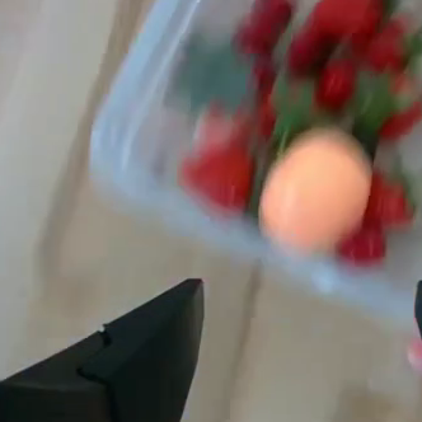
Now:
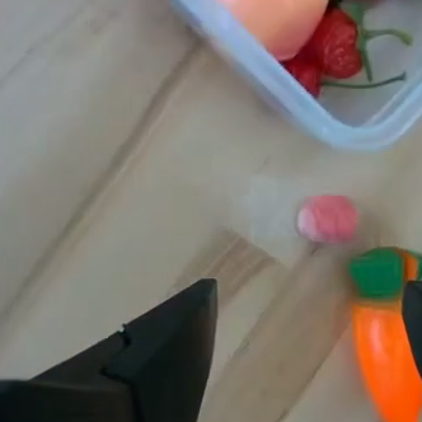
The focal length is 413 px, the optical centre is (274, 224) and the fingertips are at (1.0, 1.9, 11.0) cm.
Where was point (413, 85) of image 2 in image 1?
out of view
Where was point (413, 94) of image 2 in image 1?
out of view
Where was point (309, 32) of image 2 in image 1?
[361, 212]
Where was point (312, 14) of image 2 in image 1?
[359, 198]
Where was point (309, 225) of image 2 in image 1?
[419, 358]
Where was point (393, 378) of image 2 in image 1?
out of view
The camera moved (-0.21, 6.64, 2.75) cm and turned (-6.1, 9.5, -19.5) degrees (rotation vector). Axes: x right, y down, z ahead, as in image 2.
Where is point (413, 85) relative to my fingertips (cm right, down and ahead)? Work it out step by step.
Same point in image 1: out of view, so can't triangulate
Depth ≈ 15.6 cm
Right of the camera = (x − centre x) × depth ÷ focal length = (413 − 274) × 15.6 ÷ 413 = 5.3 cm
Down from the camera = (y − centre y) × depth ÷ focal length = (85 − 224) × 15.6 ÷ 413 = -5.3 cm
From the fingertips = (right, down, depth) − fingertips = (5.3, -5.3, 15.6) − (1.0, 1.9, 11.0) = (4.3, -7.2, 4.6) cm
Between the fingers? no
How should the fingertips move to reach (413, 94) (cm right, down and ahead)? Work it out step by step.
Same point in image 1: out of view, so can't triangulate
Depth ≈ 15.3 cm
Right of the camera = (x − centre x) × depth ÷ focal length = (413 − 274) × 15.3 ÷ 413 = 5.1 cm
Down from the camera = (y − centre y) × depth ÷ focal length = (94 − 224) × 15.3 ÷ 413 = -4.8 cm
From the fingertips = (right, down, depth) − fingertips = (5.1, -4.8, 15.3) − (1.0, 1.9, 11.0) = (4.1, -6.7, 4.3) cm
Between the fingers? no
